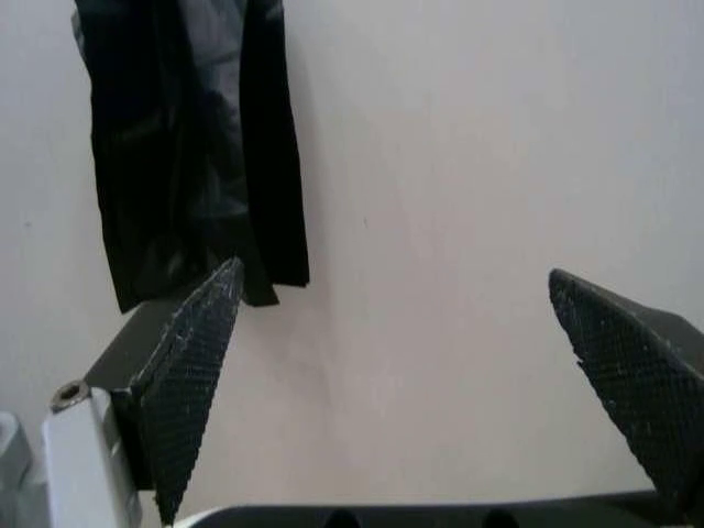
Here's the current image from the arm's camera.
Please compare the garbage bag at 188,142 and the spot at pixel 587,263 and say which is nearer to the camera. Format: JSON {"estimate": "garbage bag at 188,142"}
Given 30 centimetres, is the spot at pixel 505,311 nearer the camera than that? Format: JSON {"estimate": false}
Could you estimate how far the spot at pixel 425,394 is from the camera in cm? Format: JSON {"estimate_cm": 54.5}
